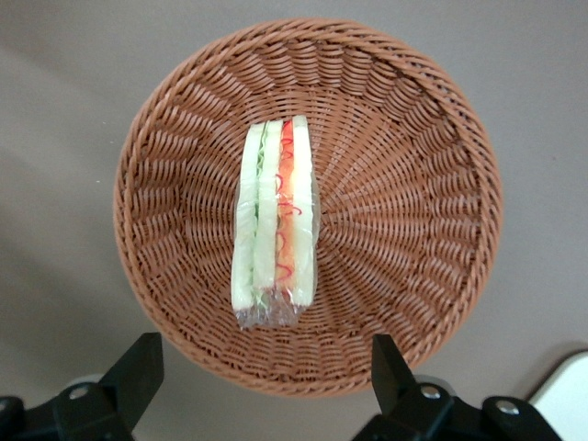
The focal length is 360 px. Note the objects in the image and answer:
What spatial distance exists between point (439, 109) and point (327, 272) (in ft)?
0.518

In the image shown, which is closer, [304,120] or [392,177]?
[304,120]

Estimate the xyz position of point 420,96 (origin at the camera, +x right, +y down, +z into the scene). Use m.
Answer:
(0.088, -0.092, 0.252)

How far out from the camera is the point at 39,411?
103 millimetres

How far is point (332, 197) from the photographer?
299 mm

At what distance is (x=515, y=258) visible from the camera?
0.324 metres

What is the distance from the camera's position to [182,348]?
0.298m

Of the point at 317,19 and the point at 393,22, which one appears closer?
the point at 317,19

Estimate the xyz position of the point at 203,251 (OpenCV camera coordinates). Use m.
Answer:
(-0.084, 0.023, 0.320)

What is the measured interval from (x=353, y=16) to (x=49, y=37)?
0.254 metres

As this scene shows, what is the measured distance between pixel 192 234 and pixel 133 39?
17.1cm

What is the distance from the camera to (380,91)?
0.885 ft

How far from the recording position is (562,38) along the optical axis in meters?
0.283

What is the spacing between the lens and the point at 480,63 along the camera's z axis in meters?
0.290

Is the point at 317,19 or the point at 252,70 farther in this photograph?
the point at 252,70

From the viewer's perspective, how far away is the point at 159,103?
0.252 metres

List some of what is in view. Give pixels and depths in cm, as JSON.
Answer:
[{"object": "basket", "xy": [403, 220], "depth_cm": 30.3}]
